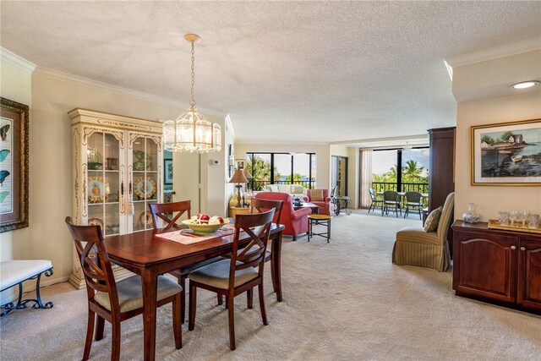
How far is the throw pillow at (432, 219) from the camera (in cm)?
374.4
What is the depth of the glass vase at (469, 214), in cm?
287.4
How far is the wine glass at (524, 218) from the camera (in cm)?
258.2
